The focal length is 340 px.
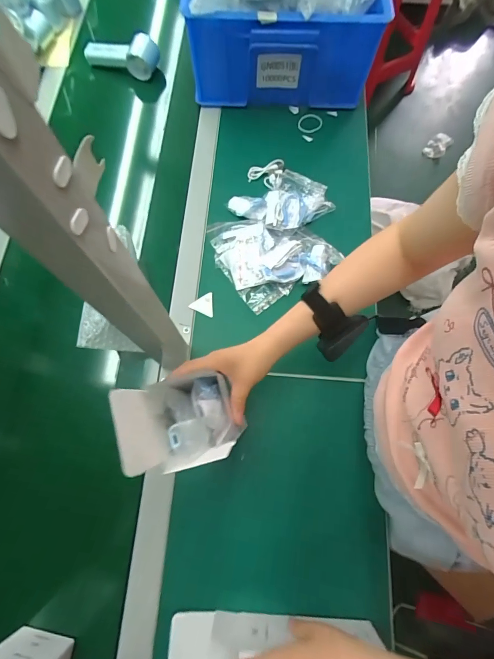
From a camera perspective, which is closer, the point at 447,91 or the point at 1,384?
the point at 1,384

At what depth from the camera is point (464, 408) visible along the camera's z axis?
210mm

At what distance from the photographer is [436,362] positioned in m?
0.239

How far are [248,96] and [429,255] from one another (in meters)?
0.535

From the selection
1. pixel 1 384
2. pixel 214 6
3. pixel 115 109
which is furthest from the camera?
pixel 115 109

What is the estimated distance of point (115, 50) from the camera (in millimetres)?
697

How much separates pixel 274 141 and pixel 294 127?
5.4cm

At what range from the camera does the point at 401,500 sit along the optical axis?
1.270ft

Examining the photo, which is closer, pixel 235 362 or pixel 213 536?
pixel 235 362

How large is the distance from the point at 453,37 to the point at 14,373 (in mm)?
2749

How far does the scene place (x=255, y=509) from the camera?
1.531 feet

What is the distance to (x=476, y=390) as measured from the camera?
20.5 cm

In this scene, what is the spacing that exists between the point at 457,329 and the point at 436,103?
2.136 m

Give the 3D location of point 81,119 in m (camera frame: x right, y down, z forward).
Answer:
(-0.431, -0.546, 0.881)

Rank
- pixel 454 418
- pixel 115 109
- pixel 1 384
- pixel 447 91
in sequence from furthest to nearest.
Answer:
1. pixel 447 91
2. pixel 115 109
3. pixel 1 384
4. pixel 454 418

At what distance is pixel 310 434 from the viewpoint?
50.9 centimetres

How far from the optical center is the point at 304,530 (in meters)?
0.457

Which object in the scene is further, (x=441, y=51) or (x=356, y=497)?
(x=441, y=51)

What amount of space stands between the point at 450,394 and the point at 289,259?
0.385 meters

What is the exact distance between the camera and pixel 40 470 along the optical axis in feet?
2.151

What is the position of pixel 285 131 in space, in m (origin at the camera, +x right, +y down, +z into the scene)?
(0.085, -0.433, 0.737)

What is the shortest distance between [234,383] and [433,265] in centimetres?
25.1

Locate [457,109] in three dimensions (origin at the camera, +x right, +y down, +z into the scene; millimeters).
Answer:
(1132, -1184, 1820)
